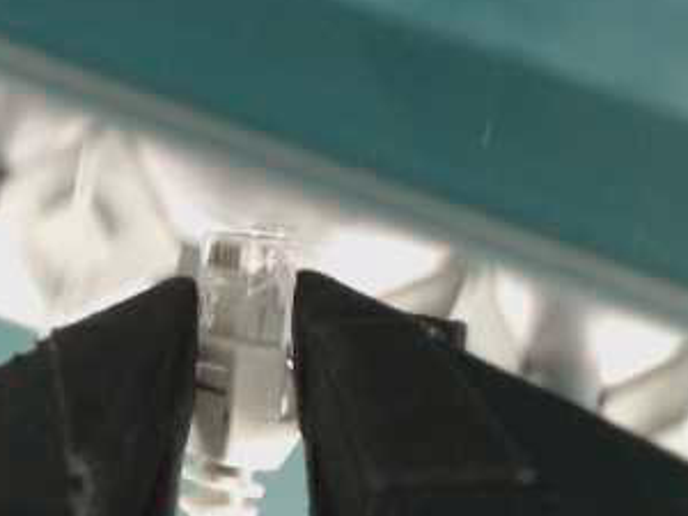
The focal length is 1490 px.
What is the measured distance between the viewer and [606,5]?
210mm

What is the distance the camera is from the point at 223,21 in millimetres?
215

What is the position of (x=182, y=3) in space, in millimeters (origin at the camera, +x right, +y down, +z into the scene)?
(-23, -37, 215)

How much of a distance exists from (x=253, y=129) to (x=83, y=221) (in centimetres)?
3.9

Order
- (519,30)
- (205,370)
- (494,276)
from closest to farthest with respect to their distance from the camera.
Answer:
1. (205,370)
2. (494,276)
3. (519,30)

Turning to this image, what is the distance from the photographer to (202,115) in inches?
8.50

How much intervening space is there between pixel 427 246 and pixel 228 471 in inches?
1.70

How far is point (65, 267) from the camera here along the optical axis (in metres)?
0.189

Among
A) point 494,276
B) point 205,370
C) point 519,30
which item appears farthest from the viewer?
point 519,30

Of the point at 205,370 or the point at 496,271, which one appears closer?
the point at 205,370

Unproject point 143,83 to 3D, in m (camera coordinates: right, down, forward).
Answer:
(-0.029, -0.026, 0.218)

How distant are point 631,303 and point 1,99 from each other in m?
0.085

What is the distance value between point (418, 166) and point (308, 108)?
0.018 metres

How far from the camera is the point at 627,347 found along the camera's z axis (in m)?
0.189

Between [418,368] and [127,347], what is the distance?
2.4 cm

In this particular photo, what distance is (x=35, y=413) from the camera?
99 millimetres

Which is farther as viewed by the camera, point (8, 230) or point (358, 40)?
point (358, 40)

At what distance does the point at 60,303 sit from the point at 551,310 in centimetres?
6.3

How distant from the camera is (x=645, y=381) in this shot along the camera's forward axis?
0.188 metres

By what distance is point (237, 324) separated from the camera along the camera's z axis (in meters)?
0.159

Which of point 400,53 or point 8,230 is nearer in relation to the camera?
point 8,230

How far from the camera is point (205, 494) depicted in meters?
0.164

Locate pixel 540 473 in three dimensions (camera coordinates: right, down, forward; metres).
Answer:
(0.012, 0.013, 0.093)
